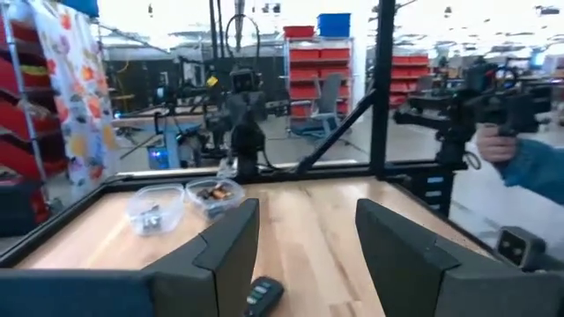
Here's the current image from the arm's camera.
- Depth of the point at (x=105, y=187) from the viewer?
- Approximately 0.72 m.
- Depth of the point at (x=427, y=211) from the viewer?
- Approximately 0.56 m.
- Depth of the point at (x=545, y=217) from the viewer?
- Approximately 2.00 m.
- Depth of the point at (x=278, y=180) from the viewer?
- Approximately 0.77 m.
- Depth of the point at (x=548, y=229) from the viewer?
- Approximately 1.84 m.
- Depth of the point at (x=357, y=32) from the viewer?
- Approximately 4.04 m.
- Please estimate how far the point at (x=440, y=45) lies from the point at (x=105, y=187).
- Approximately 4.83 m.
